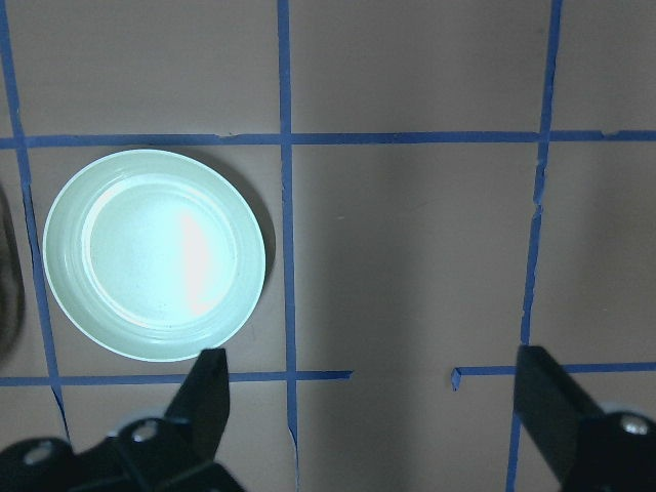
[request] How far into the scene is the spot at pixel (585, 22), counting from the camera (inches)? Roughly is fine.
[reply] 17
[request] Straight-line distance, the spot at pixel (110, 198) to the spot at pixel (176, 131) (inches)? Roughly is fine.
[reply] 3
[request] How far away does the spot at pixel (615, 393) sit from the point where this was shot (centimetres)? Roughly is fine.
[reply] 51
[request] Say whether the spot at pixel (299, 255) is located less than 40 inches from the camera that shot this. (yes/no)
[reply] Yes.
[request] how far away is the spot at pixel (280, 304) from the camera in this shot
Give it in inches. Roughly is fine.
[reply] 19
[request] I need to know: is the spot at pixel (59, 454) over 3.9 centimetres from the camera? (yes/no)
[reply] Yes.
